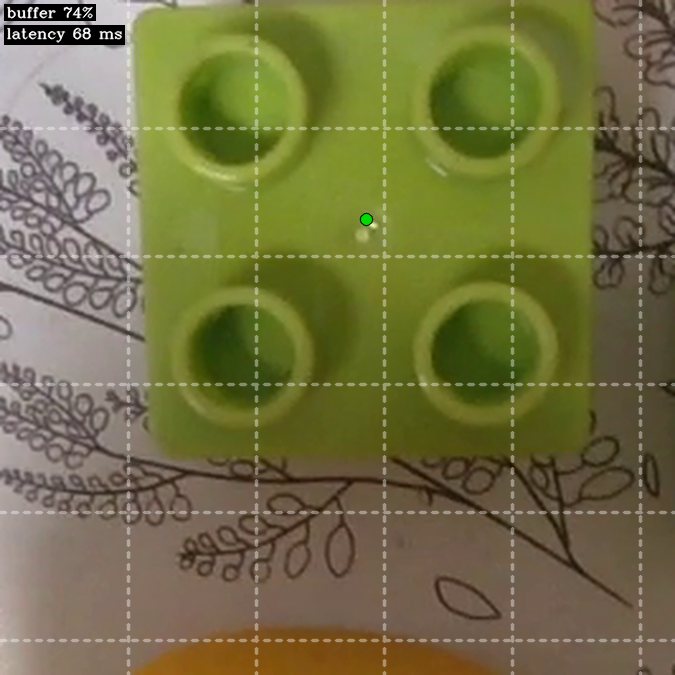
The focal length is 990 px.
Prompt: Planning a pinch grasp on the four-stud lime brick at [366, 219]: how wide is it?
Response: About 31 mm, judging by the image.

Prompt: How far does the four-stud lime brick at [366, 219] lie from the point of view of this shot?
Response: The four-stud lime brick at [366, 219] sits about 67 mm away.

